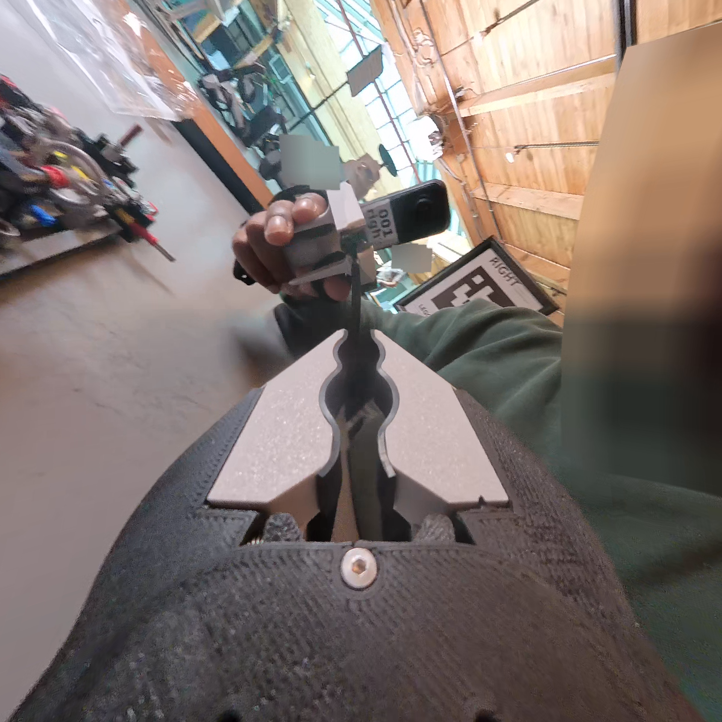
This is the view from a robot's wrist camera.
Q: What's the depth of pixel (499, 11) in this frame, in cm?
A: 306.0 cm, roughly.
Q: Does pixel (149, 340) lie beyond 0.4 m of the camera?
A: No.
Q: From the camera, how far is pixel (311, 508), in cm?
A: Its depth is about 7.0 cm.
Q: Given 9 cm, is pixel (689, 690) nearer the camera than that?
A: No.
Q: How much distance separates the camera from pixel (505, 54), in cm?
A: Roughly 330.0 cm.
